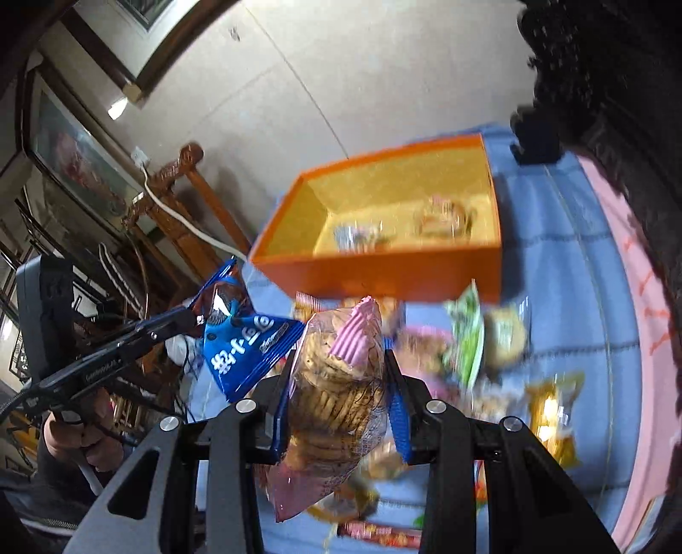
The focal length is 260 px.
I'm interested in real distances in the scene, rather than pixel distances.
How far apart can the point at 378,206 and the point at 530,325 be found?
13.44 inches

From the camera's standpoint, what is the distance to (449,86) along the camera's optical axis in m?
0.356

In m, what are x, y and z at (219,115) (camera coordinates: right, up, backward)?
(-0.313, 0.444, -0.500)

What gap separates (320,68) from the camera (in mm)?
379

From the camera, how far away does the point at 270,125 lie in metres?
0.520

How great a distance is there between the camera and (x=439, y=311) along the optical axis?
1.038 feet

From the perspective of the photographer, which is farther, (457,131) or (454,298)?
(457,131)

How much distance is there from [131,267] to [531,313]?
5.670 feet

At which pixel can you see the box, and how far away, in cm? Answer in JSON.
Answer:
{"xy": [384, 273], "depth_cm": 29.1}

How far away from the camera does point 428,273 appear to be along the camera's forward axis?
0.878ft

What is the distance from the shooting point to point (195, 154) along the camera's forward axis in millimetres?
474

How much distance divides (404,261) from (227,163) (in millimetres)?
648

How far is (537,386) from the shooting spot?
0.194 m

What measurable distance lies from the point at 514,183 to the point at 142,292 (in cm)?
157.7

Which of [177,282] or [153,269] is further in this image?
[153,269]

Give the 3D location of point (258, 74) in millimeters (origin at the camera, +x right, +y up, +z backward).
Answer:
(-183, 465, -400)

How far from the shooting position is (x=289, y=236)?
44.0 cm

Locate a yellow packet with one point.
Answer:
(554, 414)
